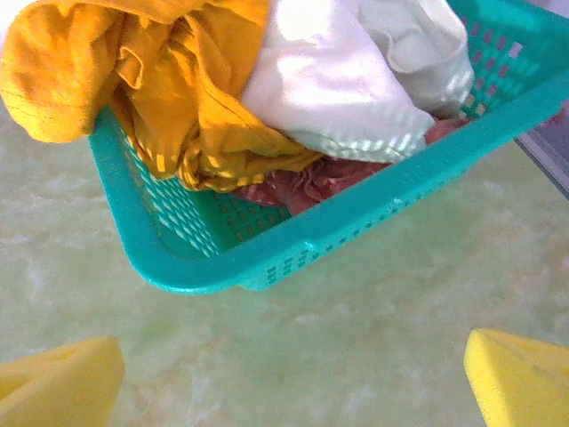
Operator: Measure the sideways offset of the teal basket located at (356, 222) from the jaws. Answer in inches.
Robot: It's 1.0 inches right.
Operator: Is the gripper going to be short of the teal basket located at (356, 222) even after moving 1 inch in the direction it points? True or false?
Robot: True.
